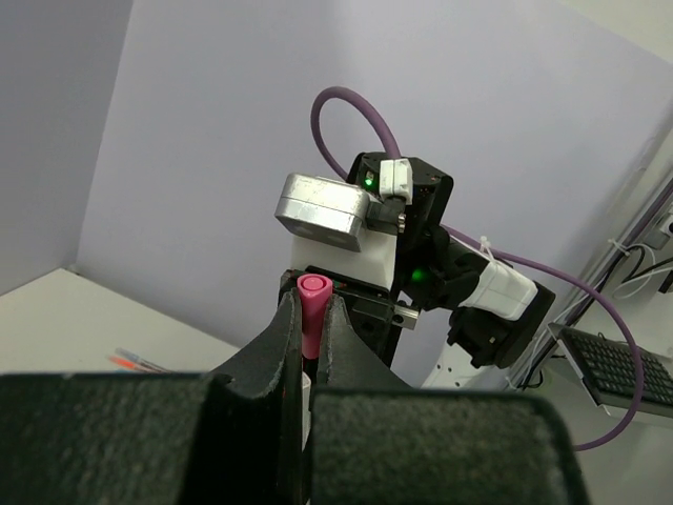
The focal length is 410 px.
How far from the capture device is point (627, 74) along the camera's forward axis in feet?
2.40

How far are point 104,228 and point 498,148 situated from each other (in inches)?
33.45

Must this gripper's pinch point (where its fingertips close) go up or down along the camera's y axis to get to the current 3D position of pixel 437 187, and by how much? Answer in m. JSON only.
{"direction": "up", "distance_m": 0.064}

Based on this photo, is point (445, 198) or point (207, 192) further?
point (207, 192)

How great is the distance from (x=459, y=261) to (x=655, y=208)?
0.63 metres

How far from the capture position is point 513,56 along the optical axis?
734 mm

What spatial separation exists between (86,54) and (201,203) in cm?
32.4

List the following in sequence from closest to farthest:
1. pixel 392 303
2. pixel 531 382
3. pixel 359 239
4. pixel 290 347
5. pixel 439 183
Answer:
pixel 290 347, pixel 359 239, pixel 392 303, pixel 439 183, pixel 531 382

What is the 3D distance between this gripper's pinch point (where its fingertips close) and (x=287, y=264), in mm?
749

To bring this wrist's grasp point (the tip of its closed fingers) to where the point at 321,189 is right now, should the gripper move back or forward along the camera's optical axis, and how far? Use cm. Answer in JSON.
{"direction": "forward", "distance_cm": 4.4}

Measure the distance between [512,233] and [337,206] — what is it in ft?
2.43

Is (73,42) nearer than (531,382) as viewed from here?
Yes

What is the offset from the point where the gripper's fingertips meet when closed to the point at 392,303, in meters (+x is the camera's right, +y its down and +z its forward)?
(0.037, 0.008, 0.070)

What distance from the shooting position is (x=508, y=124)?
77.0cm

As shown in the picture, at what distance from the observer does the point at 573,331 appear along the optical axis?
772mm

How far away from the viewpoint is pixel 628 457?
3.415ft

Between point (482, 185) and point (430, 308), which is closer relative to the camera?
point (430, 308)

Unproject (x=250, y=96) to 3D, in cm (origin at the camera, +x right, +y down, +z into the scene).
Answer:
(-16.1, -30.5, 78.6)

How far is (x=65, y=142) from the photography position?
29.33 inches

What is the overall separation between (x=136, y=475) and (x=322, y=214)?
163 mm

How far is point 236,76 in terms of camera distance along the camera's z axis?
0.78 m

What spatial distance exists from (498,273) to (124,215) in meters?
0.79

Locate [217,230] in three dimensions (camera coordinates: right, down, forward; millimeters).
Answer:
(-253, -52, 883)

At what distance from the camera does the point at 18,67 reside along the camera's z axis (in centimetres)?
59.0

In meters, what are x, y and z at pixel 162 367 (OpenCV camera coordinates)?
(-0.324, 0.211, 0.768)

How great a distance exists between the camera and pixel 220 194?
0.85 metres

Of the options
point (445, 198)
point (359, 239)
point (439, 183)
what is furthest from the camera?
point (445, 198)
